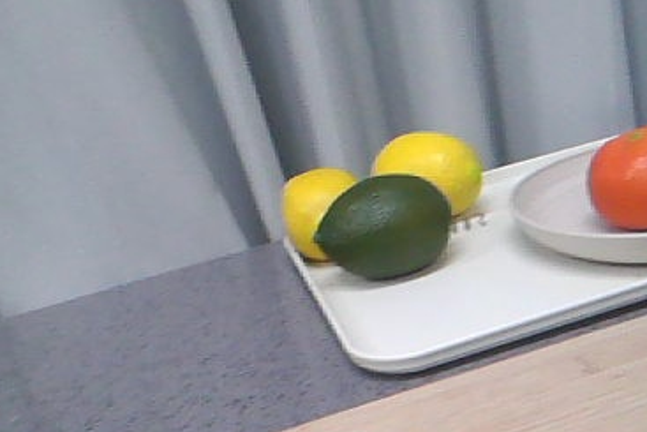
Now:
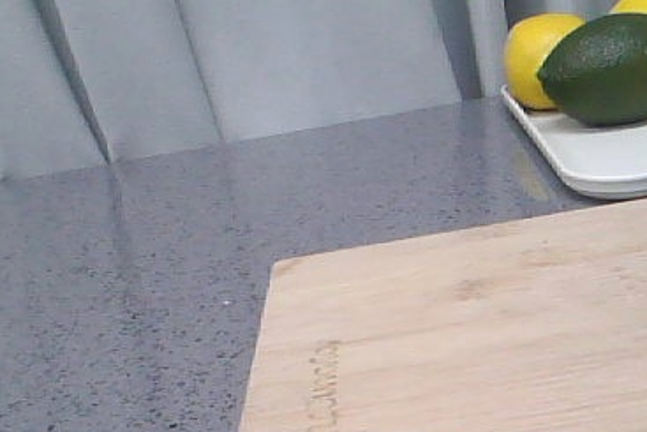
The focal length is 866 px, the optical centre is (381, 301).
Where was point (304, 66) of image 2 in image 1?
[79, 231]
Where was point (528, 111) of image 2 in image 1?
[311, 265]
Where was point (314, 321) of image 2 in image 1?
out of view
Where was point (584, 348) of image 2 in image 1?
out of view
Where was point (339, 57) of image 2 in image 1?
[116, 219]
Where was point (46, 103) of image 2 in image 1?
out of view
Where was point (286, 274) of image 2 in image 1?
out of view
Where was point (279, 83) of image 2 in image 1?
[55, 251]
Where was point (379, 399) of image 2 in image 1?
out of view
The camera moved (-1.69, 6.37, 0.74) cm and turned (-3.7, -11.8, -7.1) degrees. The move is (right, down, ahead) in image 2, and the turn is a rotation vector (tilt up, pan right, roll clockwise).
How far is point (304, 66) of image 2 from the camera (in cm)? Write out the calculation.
Match in image 1: (79, 231)
Lens distortion: small
With the camera's turn undone = (79, 231) rotated by (3.7, 11.8, 7.1) degrees = (280, 154)
Disparity in y = 154 - 66 = 88 px
Pixels from centre = 154 - 301 = -147 px
Depth = (focal length * move down - pixels from centre * move ahead) / disparity = (866 * 6.37 - (-147) * 0.74) / 88 = (5516.42 - (-108.78)) / 88 = 5625.2 / 88 = 63.9 cm
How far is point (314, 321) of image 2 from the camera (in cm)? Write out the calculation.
Match in image 1: out of view, so can't triangulate
Depth by eye: about 31.1 cm
